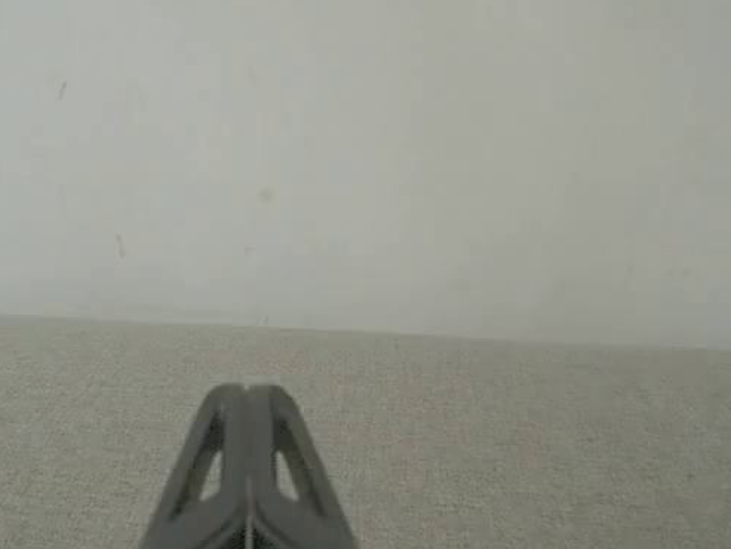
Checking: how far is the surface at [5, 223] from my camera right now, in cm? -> 57.5 centimeters
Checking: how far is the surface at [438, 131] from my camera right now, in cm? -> 52.9 centimeters
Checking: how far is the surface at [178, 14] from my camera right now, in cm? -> 49.7 centimeters
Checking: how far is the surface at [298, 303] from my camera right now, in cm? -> 59.9 centimeters
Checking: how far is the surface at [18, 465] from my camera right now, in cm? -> 29.7 centimeters
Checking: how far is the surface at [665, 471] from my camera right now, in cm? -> 32.5 centimeters
